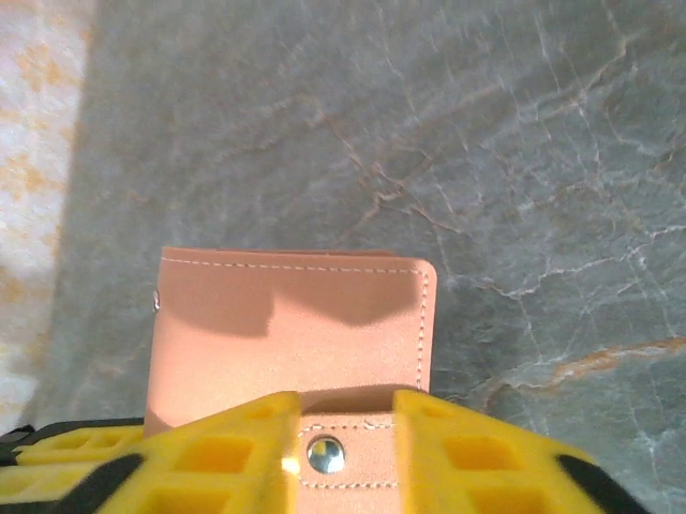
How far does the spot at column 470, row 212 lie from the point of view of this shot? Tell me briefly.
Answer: Depth: 165 millimetres.
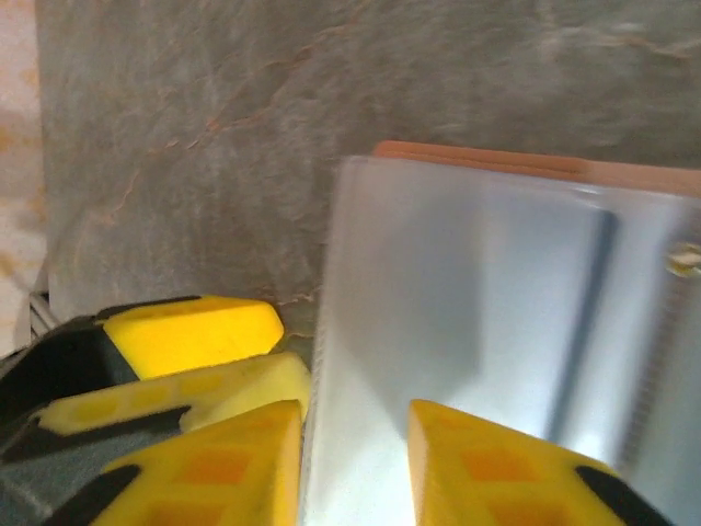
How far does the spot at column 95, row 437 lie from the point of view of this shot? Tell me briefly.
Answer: Depth: 88 millimetres.
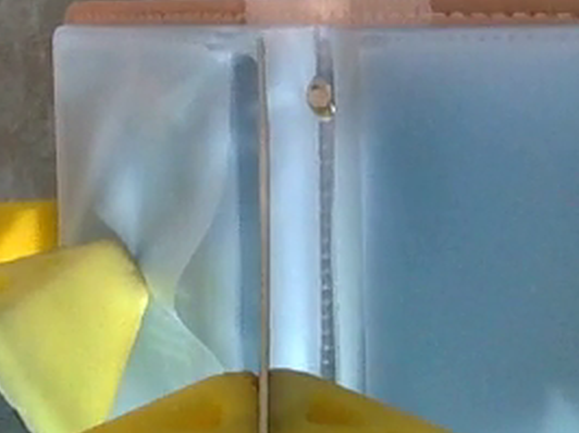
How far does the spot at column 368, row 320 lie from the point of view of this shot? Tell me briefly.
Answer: Depth: 132 millimetres.
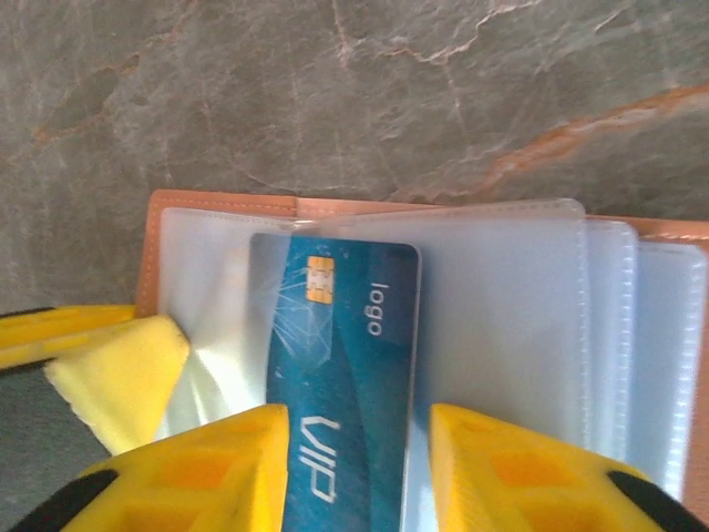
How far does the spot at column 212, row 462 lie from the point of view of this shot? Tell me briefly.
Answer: Depth: 71 millimetres.
